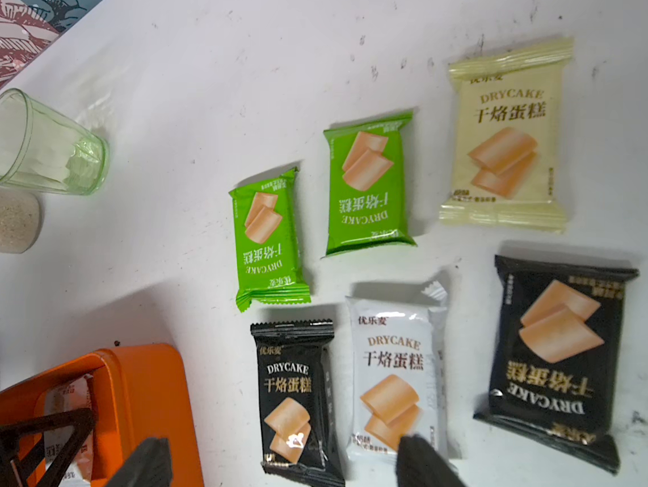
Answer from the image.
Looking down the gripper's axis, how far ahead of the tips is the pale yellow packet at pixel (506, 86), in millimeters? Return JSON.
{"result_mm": 142}

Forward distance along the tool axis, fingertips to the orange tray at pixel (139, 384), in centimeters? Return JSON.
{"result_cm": 11.6}

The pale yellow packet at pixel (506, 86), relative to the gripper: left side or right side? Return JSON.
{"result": "right"}

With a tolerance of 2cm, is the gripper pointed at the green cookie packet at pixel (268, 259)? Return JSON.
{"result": false}

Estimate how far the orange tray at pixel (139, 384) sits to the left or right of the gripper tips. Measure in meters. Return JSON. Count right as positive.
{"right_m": -0.090}

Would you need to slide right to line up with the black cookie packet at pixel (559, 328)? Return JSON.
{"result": true}

